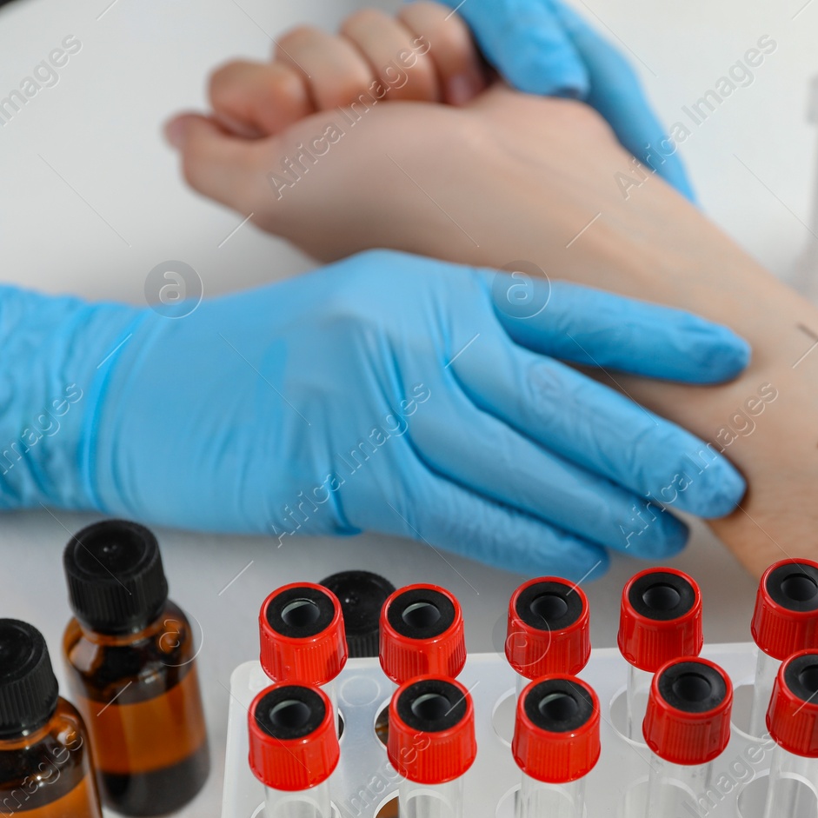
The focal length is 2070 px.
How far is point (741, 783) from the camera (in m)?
0.392
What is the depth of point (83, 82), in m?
0.645
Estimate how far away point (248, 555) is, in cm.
50.2
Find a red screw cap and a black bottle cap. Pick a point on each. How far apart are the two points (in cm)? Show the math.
Red screw cap: pixel (688, 711), depth ≈ 36.6 cm
Black bottle cap: pixel (116, 576), depth ≈ 39.9 cm
Gap in the image plane ≈ 11.3 cm
Depth gap = 39.9 − 36.6 = 3.3 cm
Straight-line distance = √(gap in the image plane² + depth gap²) = √(11.3² + 3.3²) = 11.8 cm
